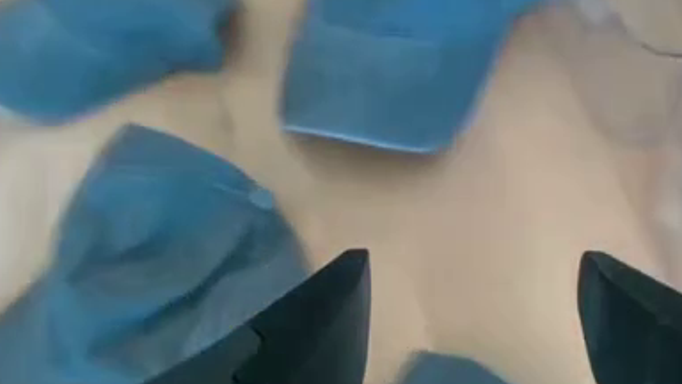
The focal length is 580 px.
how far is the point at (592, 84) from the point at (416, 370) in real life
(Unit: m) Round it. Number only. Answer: 0.22
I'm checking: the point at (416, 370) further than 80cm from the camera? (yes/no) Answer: no
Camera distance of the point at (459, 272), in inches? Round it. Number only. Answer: 14
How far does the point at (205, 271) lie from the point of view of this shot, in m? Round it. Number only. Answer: 0.36
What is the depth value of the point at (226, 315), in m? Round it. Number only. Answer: 0.33
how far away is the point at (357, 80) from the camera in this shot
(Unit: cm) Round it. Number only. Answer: 36
